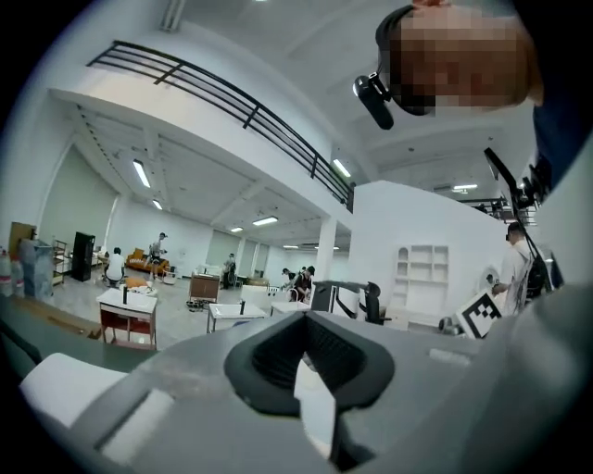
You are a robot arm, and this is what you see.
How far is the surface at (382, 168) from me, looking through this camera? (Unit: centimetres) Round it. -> Roughly 475 centimetres
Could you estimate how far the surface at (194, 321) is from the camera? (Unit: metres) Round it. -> Roughly 2.03 metres
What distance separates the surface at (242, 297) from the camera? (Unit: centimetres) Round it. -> Roughly 394 centimetres
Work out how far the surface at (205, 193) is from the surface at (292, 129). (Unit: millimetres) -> Roughly 2517 millimetres
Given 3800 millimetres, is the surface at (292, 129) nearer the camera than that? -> Yes
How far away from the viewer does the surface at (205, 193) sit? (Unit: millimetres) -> Roughly 2968 millimetres
